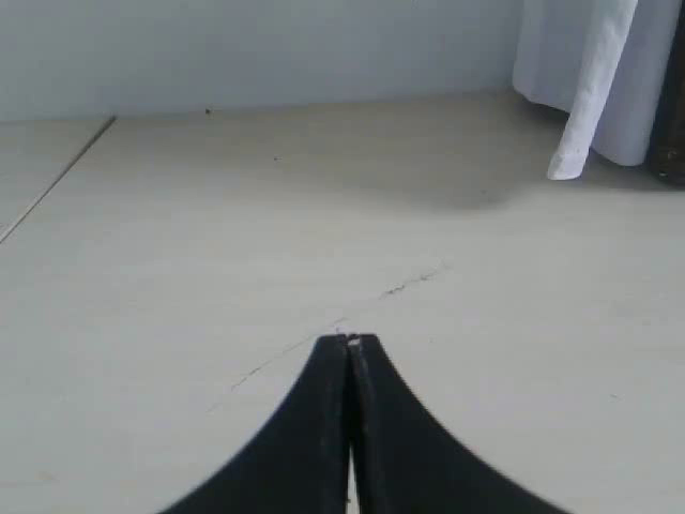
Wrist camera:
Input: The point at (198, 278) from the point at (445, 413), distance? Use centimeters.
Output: 20.9
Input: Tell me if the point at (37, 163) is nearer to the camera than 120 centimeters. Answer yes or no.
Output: yes
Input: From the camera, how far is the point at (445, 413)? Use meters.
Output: 0.287
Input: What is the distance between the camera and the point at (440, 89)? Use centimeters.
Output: 66.4
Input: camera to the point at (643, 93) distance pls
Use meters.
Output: 0.423
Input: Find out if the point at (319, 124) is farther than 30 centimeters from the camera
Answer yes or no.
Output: yes
